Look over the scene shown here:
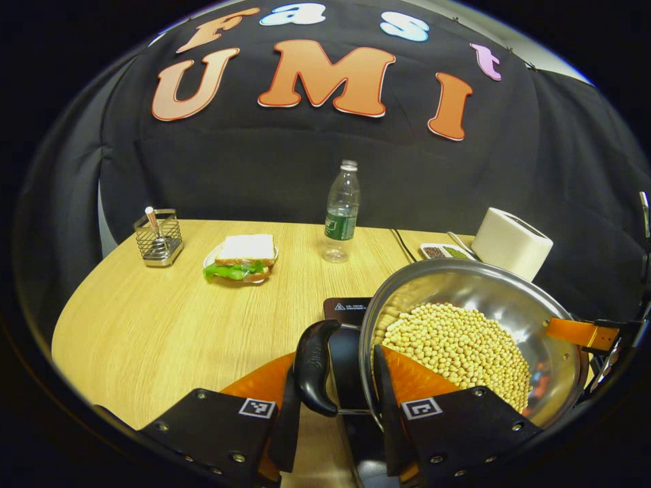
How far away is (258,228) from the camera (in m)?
0.567

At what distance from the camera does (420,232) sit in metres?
0.635

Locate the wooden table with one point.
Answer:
[175, 318]

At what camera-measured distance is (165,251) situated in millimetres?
365

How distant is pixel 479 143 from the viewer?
521mm

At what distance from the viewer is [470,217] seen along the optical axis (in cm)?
66.9

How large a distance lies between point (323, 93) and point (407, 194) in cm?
42.8

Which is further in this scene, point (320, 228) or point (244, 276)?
point (320, 228)

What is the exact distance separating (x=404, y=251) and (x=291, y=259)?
0.269 m

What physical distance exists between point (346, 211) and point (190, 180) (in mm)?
529

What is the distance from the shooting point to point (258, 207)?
62.7 centimetres

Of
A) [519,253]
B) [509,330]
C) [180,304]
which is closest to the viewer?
[509,330]

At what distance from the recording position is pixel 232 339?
23.6cm

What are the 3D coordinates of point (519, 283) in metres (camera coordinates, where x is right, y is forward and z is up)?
(0.223, 0.170, -0.051)

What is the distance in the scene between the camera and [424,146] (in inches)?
21.24

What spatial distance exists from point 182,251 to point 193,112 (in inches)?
18.79

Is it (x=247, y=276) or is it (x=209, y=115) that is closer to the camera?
(x=247, y=276)

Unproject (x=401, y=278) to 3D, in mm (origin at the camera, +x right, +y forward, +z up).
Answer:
(66, 180, -34)

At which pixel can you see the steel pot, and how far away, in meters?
[480, 285], 0.190 meters

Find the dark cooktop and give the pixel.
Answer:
[346, 310]
